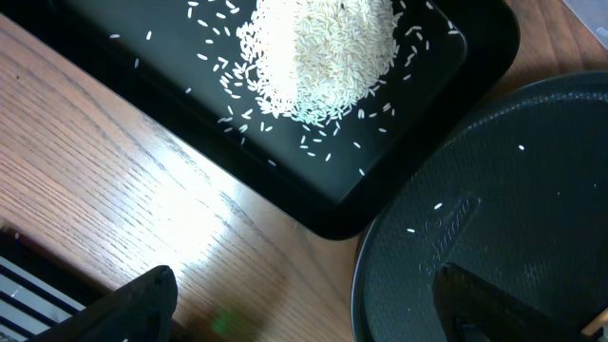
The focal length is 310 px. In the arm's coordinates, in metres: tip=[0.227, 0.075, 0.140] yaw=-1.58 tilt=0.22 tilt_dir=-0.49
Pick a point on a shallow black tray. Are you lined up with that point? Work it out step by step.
Shallow black tray: at (334, 199)
Where the gripper would land: (284, 165)
Gap right in the picture ≈ 0.040 m
Gap up in the picture ≈ -0.030 m
Picture right, in the arm's axes = (cos(yaw), sin(yaw)) = (cos(-1.58), sin(-1.58)) = (-0.009, -1.000)
Picture up, in the arm's axes = (-sin(yaw), cos(yaw)) = (1.000, -0.009)
Move = gap right * picture right + gap up * picture up = 0.040 * (-0.009, -1.000) + (-0.030) * (1.000, -0.009) = (-0.030, -0.040) m
New position = tip + move = (0.227, 0.075) + (-0.030, -0.040) = (0.197, 0.035) m
Distance to move = sqrt((-0.030)^2 + (-0.040)^2) = 0.050 m
Lined up (within 0.02 m)? 0.050 >= 0.02, so no
